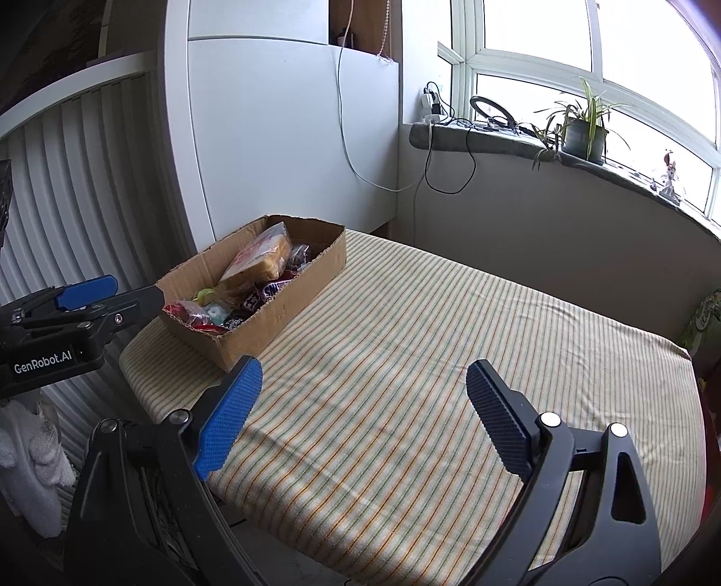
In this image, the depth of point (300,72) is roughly 39.1 centimetres.
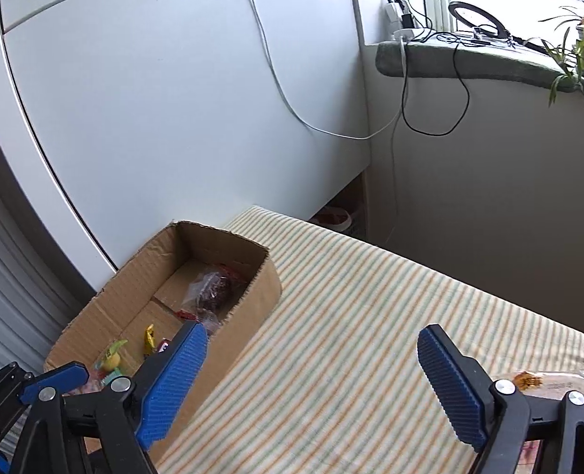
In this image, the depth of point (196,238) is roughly 34.1 centimetres.
